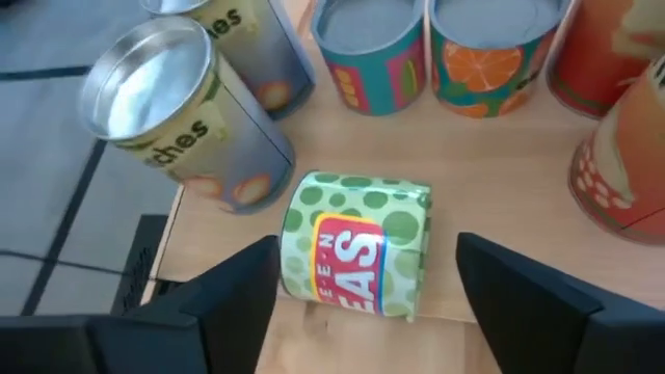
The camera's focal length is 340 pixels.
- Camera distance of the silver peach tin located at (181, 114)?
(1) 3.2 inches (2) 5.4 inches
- (2)
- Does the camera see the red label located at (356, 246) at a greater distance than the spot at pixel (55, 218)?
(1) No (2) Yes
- (1)
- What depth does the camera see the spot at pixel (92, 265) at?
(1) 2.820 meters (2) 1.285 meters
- (2)
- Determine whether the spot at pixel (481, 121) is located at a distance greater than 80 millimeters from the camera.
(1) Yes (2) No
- (1)
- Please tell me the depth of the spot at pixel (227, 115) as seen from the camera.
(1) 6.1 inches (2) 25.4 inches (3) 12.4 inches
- (1)
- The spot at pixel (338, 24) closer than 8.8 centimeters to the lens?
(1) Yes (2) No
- (2)
